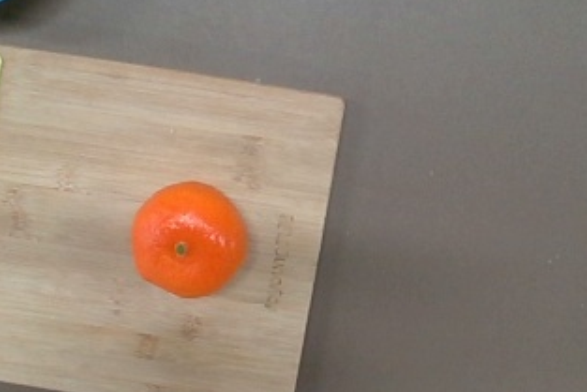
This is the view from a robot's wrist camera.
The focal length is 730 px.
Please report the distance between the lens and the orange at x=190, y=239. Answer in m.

Maybe 0.442 metres.

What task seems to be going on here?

Possibly picking up or placing food

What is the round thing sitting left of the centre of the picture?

An orange citrus fruit, like a mandarin

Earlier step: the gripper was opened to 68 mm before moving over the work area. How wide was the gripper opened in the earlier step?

68 mm

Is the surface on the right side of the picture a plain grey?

Yes, the surface on the right is a plain grey.

